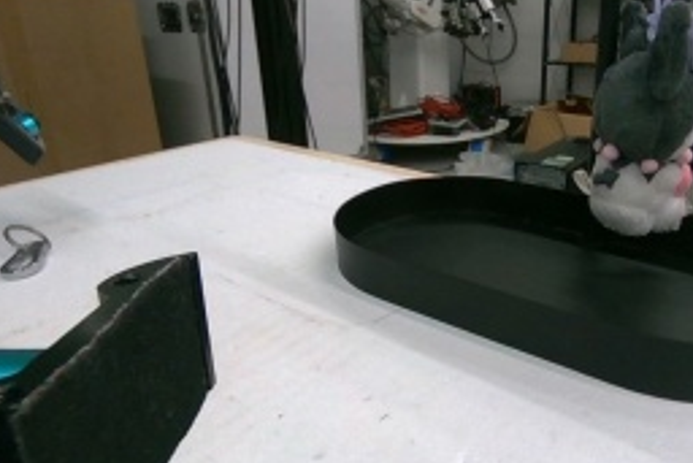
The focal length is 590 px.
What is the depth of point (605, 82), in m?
0.333
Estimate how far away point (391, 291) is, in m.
0.335
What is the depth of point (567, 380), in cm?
26.8
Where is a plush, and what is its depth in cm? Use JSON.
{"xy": [651, 104], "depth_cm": 30.9}
